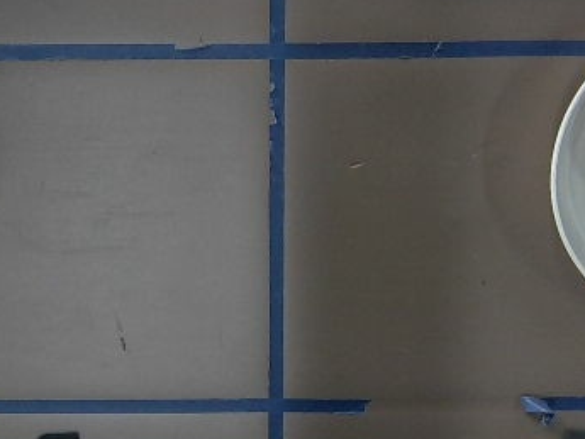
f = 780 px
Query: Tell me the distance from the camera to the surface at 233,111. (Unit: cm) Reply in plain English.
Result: The surface at 233,111 lies at roughly 49.3 centimeters from the camera.
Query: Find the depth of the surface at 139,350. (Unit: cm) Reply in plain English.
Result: Along the camera's viewing axis, the surface at 139,350 is 52.9 centimeters out.
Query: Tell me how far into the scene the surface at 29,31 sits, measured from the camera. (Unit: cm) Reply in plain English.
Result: The distance between the lens and the surface at 29,31 is 47.6 centimeters.
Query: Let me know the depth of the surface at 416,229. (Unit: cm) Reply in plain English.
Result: In this image, the depth of the surface at 416,229 is roughly 51.7 centimeters.
